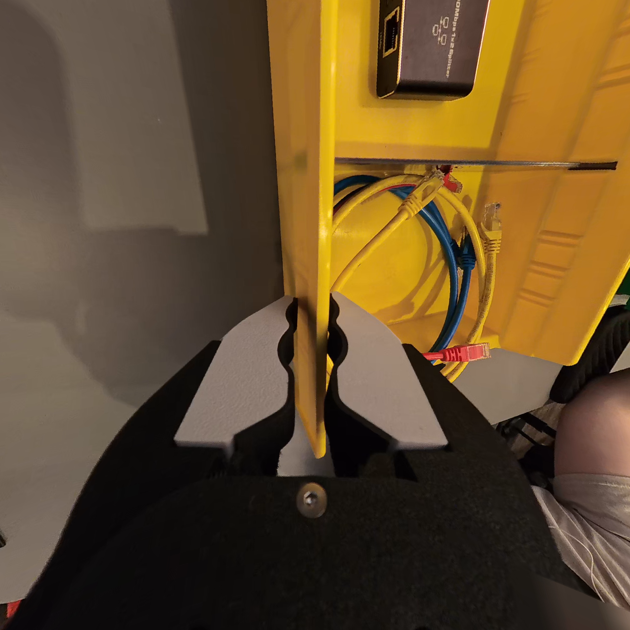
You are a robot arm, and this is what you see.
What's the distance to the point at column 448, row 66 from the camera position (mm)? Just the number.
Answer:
149
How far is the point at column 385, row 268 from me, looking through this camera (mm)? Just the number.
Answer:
220
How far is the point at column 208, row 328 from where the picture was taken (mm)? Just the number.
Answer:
190
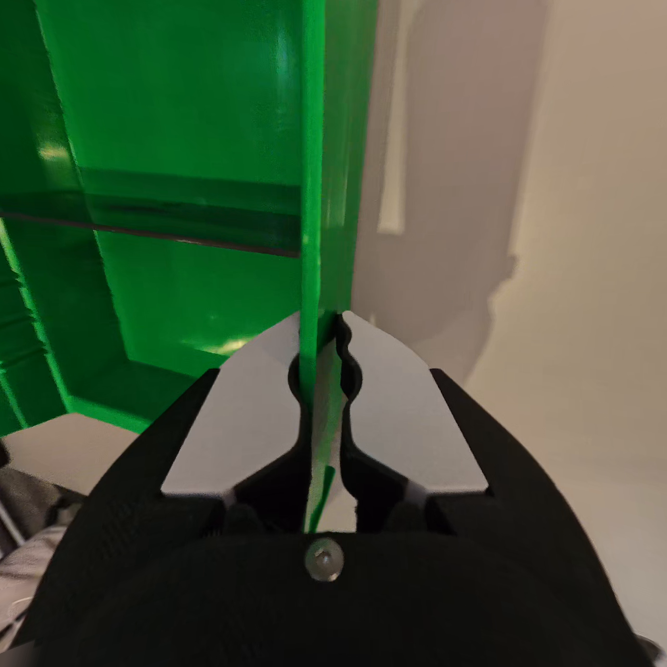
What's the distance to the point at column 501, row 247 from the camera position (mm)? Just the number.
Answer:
153
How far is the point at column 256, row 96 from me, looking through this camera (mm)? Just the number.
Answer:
150
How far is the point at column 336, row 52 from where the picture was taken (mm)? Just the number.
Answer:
82
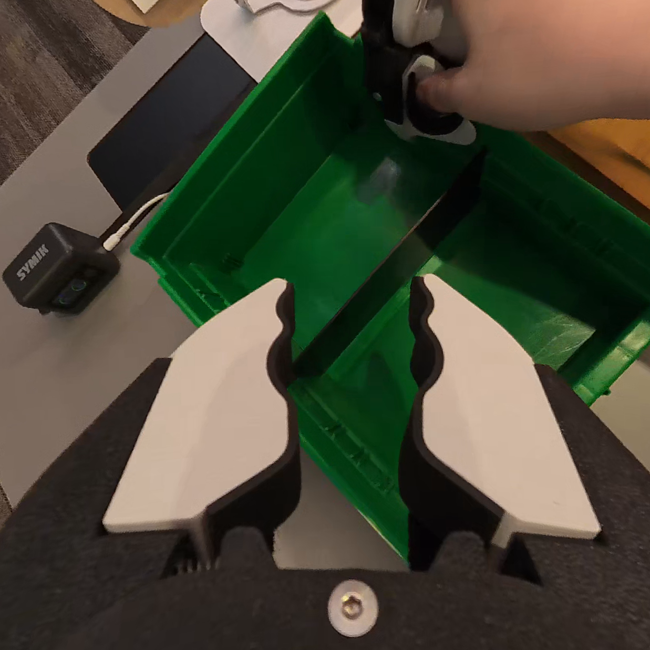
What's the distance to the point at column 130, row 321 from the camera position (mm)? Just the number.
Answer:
435
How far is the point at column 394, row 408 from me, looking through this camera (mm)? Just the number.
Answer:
329
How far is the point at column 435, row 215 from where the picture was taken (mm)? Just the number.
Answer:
286
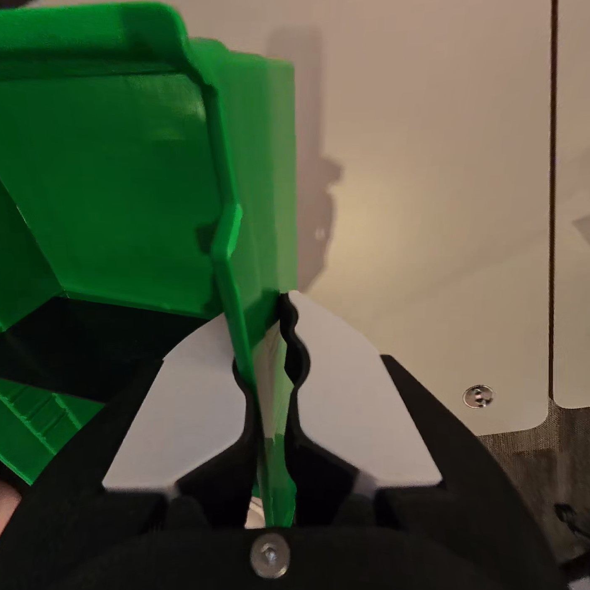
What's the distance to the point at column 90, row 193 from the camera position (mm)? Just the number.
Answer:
184
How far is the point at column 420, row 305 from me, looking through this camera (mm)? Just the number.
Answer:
385
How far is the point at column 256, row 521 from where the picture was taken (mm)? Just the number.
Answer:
380
